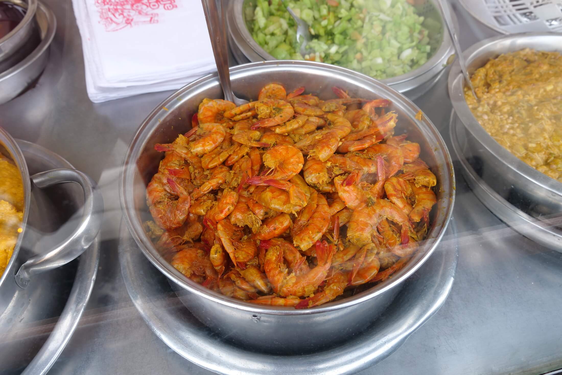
> In the actual world, the large bowl of shrimp at (288, 200) is how far from the cooked shrimp at (372, 220)?
8.3 cm
> In the actual world, the bowl handle at (78, 233) is how far from the spot at (196, 264)?
10.5 cm
> In the actual world, the spot at (259, 280) is how far from the spot at (5, 105)?
43.2 cm
> Check: the large bowl of shrimp at (288, 200) nearer than 50 cm to camera?
yes
> Which object lies further away from the lens, the bowl handle at (78, 233) or the spot at (5, 105)?
the spot at (5, 105)
> Which one is closer to the lens, the spot at (196, 264) or the spot at (176, 56), in this image?
the spot at (196, 264)
> i need the depth for the cooked shrimp at (372, 220)
37.1 cm
> Say the depth of the spot at (259, 280).
35.1 cm
